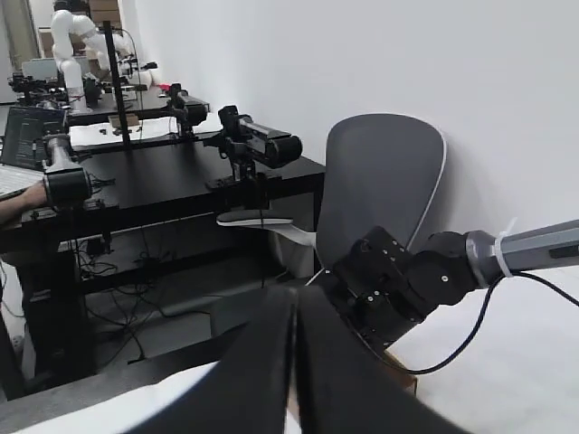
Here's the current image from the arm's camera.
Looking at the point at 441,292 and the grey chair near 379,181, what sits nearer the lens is the point at 441,292.
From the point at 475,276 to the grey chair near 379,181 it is 72.7 cm.
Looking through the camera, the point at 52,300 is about 153.2 cm away.
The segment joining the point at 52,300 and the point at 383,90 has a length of 128.2 cm.
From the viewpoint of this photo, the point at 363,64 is 130.7 cm away.
